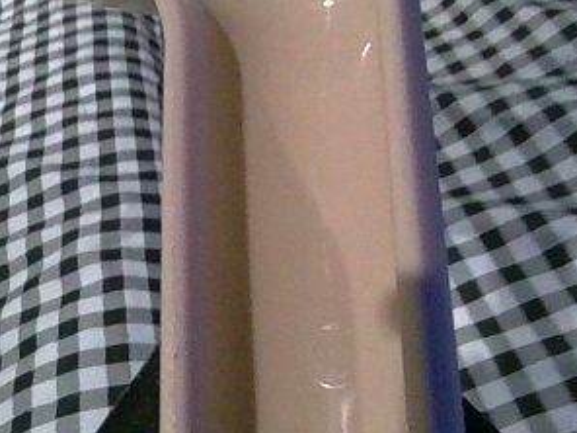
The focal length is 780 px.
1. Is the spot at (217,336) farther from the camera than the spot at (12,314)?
Nope
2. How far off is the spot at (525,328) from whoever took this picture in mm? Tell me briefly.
The depth is 350 millimeters.
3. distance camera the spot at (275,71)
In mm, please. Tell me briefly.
Depth: 102 millimeters.
